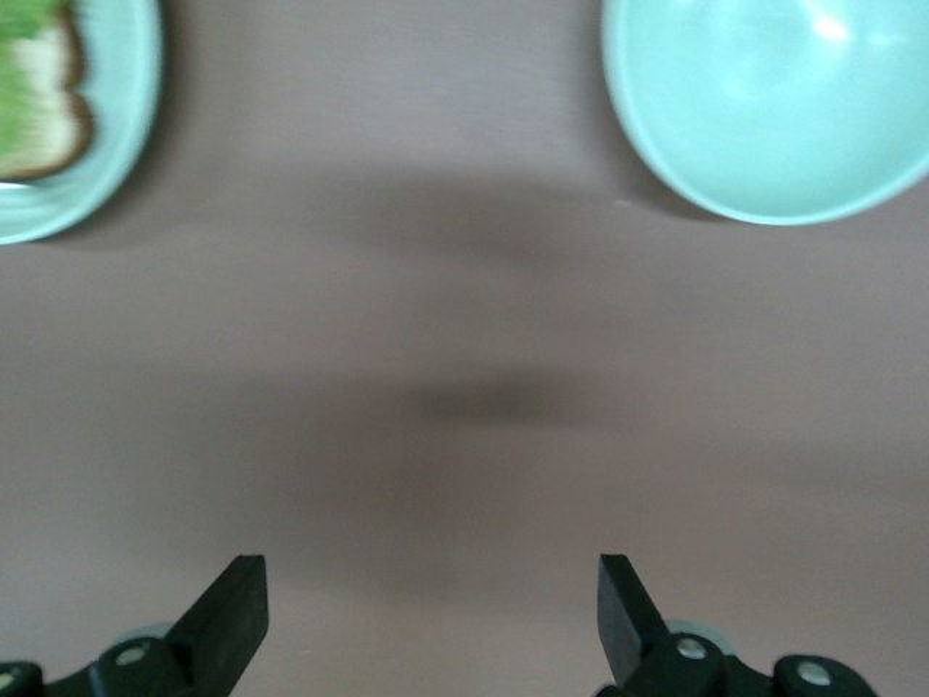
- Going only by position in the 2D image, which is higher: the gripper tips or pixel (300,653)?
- The gripper tips
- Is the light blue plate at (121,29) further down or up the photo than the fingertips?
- Up
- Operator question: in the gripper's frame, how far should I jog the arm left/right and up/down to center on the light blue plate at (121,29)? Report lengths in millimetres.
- Left 140 millimetres and up 195 millimetres
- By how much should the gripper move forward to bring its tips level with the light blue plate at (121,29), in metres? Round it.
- 0.09 metres
